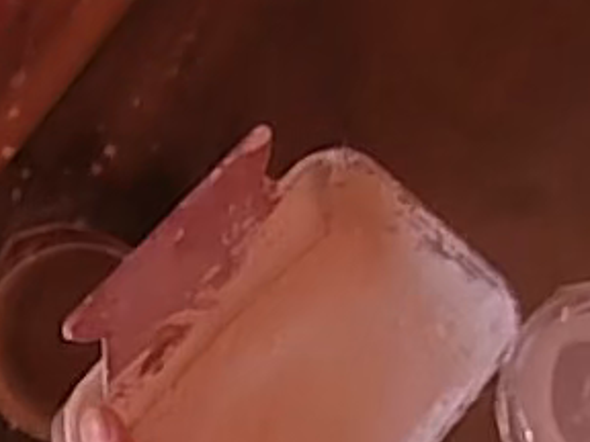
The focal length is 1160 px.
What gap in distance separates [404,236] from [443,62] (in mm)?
794

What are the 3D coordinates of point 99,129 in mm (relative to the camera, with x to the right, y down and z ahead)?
(-210, -98, 1245)

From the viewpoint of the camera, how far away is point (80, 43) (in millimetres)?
1219

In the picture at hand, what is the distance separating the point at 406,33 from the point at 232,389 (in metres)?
0.84

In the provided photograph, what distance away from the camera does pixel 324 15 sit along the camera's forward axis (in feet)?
4.17

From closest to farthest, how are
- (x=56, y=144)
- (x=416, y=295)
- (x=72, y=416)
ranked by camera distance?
(x=72, y=416) < (x=416, y=295) < (x=56, y=144)

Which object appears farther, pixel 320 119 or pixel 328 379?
pixel 320 119

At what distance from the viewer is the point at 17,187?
1.22 metres

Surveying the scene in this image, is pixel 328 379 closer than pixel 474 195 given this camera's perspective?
Yes

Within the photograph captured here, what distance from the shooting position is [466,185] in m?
1.27

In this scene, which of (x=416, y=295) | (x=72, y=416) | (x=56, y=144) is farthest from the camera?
(x=56, y=144)

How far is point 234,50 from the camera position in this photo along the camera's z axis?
1266 mm

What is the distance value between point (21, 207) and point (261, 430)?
791 mm

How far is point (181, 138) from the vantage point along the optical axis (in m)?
1.27

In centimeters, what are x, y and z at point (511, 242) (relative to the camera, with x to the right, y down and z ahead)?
(23.6, 2.3, 126.5)

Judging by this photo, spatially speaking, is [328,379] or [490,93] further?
[490,93]

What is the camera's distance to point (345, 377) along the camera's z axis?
1.607 feet

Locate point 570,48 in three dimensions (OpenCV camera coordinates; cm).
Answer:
(29.6, -18.6, 124.0)

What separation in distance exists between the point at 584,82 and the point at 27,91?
0.59 meters

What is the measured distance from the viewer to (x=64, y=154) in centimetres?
123.4

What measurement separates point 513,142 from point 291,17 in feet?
0.91

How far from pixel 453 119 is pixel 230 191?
0.85 meters

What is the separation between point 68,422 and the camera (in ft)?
1.50
